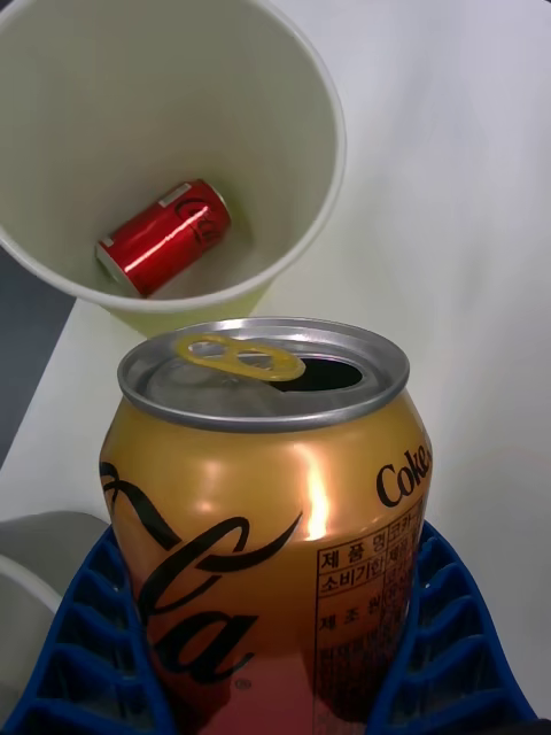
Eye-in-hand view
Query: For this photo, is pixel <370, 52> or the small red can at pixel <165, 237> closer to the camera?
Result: Weighing pixel <370, 52> against the small red can at pixel <165, 237> for camera distance, the nearer is the small red can at pixel <165, 237>.
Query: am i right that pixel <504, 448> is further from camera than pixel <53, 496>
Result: yes
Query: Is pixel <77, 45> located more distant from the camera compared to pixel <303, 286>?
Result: no
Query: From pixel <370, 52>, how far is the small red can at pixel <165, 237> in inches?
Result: From pixel <370, 52> to the small red can at pixel <165, 237> it is 14.7 in.
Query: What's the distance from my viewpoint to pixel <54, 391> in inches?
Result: The range from the camera to pixel <54, 391> is 17.3 in.
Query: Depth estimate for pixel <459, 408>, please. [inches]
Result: The distance from the camera to pixel <459, 408> comes out to 19.3 in.
